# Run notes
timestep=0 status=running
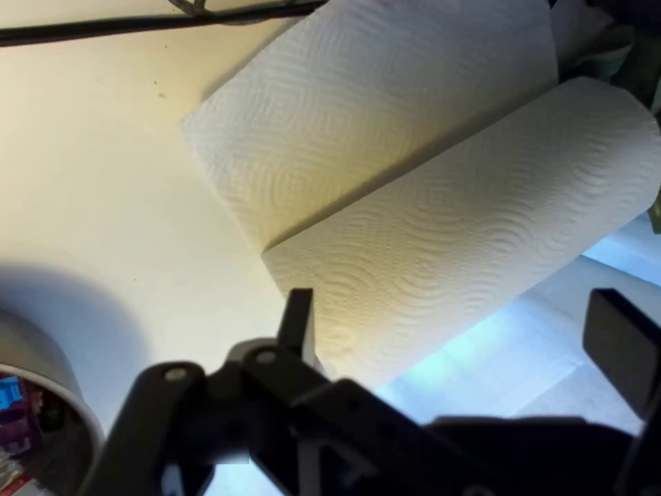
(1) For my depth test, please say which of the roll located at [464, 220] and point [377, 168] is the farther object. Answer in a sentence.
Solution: Depth comparison of the roll located at [464, 220] and point [377, 168]: the farther is point [377, 168].
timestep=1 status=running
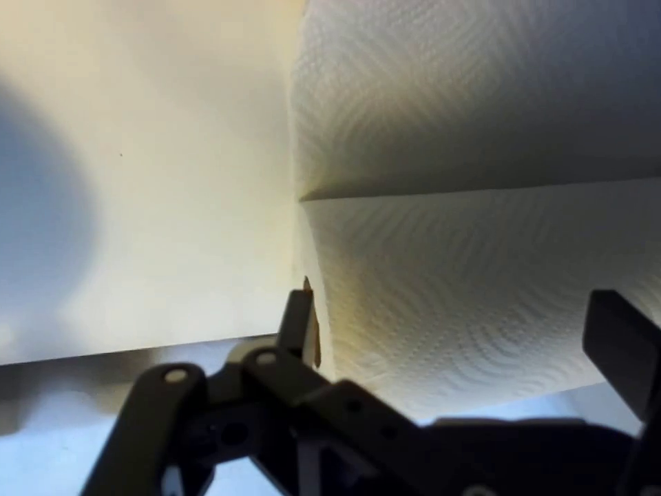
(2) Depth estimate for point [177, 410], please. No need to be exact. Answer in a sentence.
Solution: From the look of it, point [177, 410] is 10 cm from the camera.
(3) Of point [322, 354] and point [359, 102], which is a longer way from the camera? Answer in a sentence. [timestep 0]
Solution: As for point [322, 354] and point [359, 102], the farther away is point [359, 102].
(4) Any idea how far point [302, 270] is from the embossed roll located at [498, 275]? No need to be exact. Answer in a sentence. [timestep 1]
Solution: Point [302, 270] and the embossed roll located at [498, 275] sit about 10 cm from each other.
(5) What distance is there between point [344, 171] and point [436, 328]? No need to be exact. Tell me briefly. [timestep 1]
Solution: Straight-line distance, point [344, 171] to point [436, 328]: 9 cm.
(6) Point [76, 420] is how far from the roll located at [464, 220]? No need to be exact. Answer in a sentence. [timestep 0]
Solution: The segment joining the roll located at [464, 220] and point [76, 420] has a length of 27 cm.
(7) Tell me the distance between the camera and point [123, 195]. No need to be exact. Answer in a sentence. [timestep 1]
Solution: The camera sees point [123, 195] at a depth of 24 cm.
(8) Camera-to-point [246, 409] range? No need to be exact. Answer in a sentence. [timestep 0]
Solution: Point [246, 409] sits 11 cm from the camera.
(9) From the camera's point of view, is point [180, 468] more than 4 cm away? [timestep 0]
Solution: yes
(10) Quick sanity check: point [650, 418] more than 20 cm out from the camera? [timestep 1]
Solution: no
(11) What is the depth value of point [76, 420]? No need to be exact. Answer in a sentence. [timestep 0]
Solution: From where the picture was taken, point [76, 420] is about 31 cm away.
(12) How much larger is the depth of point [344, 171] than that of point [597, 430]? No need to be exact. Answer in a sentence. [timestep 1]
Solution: Along the depth axis, point [344, 171] lies beyond point [597, 430] by 17 cm.
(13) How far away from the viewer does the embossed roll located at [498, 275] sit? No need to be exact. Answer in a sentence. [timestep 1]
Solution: The distance from the camera to the embossed roll located at [498, 275] is 23 cm.
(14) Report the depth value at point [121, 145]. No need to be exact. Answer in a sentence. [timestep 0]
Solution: Looking through the camera, point [121, 145] is about 30 cm away.
